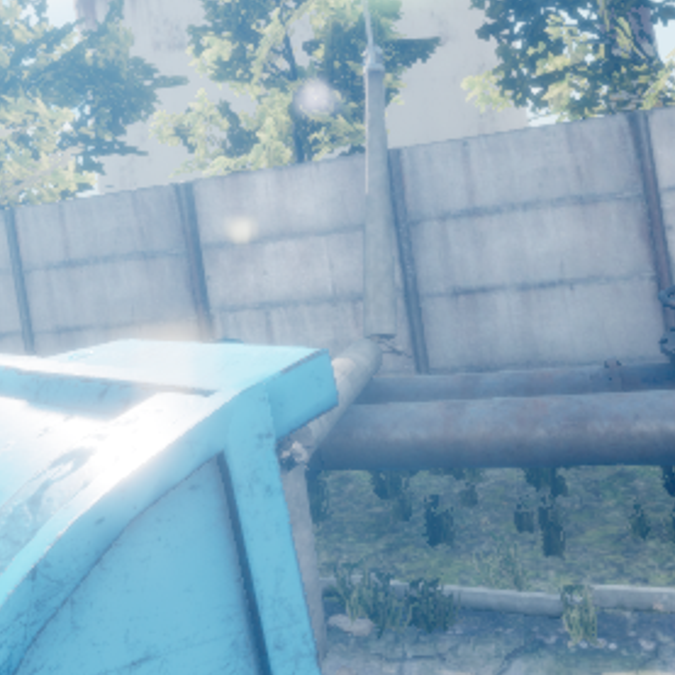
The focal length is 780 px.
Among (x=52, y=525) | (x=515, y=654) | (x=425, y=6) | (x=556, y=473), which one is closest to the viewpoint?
(x=52, y=525)

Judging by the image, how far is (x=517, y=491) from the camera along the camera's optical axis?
874cm

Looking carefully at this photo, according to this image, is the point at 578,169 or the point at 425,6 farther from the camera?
the point at 425,6

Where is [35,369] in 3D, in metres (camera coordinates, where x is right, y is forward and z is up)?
(-1.15, 2.96, -0.10)

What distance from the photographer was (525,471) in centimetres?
883

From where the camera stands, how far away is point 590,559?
722cm

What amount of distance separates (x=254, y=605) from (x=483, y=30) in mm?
12453

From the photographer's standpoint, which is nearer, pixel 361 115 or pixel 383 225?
pixel 383 225

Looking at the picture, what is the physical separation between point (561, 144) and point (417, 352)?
10.2ft

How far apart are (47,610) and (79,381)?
115 cm

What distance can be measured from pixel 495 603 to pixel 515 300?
13.7 feet

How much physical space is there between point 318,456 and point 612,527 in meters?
2.69

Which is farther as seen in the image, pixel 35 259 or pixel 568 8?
pixel 568 8

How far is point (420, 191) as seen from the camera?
9.79 m

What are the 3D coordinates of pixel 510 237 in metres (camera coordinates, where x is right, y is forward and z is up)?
(2.08, 9.66, 1.29)

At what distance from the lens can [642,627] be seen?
622 centimetres

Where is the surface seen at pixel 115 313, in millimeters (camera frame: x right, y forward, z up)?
(-3205, 11154, 408)

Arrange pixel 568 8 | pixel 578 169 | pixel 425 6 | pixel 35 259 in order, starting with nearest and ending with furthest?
pixel 578 169, pixel 35 259, pixel 568 8, pixel 425 6

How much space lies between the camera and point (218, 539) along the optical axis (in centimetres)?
222

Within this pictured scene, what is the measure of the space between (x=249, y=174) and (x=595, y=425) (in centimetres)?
552

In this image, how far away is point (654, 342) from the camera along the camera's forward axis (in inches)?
375

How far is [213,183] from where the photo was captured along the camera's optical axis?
34.3 ft

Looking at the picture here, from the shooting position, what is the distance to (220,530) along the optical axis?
2227 millimetres
